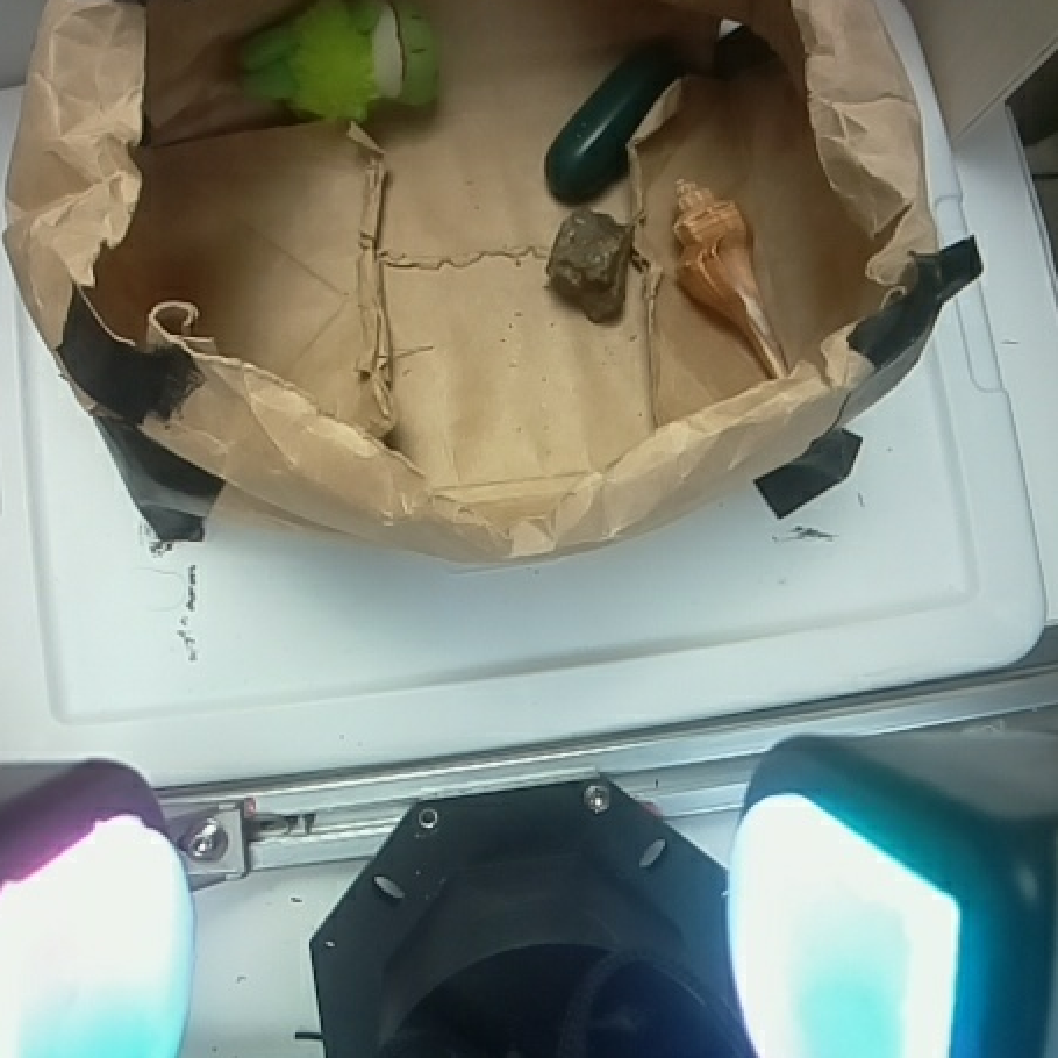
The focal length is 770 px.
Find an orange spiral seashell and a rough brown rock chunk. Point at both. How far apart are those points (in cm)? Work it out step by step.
Orange spiral seashell: pixel (724, 270), depth ≈ 27.8 cm
Rough brown rock chunk: pixel (591, 261), depth ≈ 27.3 cm
Gap in the image plane ≈ 5.0 cm
Depth gap = 27.8 - 27.3 = 0.5 cm
Straight-line distance = sqrt(gap in the image plane^2 + depth gap^2) = sqrt(5.0^2 + 0.5^2) = 5.0 cm
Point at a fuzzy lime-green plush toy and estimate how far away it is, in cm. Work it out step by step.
Pixel: (340, 54)
Edge pixels: (240, 59), (438, 59)
Span in pixels = 438 - 240 = 198 px
Actual span ≈ 7.2 cm
Depth = focal length * actual span / span in pixels = 770 * 7.2 / 198 = 28.0 cm
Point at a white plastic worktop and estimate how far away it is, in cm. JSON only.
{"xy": [491, 610], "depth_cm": 29.0}
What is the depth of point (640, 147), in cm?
28.8
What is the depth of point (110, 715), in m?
0.294
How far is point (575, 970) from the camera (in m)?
0.206
